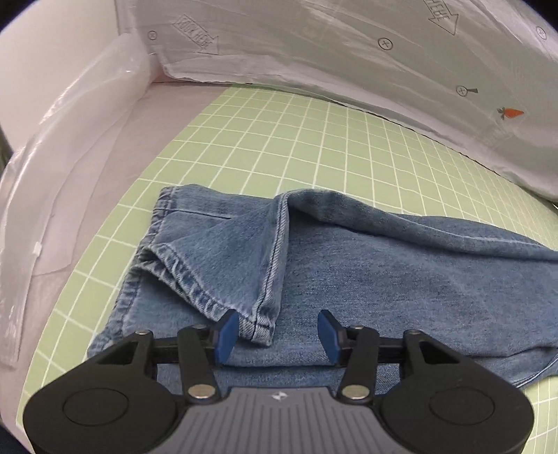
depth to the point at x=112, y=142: 338 mm
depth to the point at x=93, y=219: 251 mm
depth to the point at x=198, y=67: 469 mm
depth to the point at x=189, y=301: 191 mm
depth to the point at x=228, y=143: 344 mm
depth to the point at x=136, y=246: 236 mm
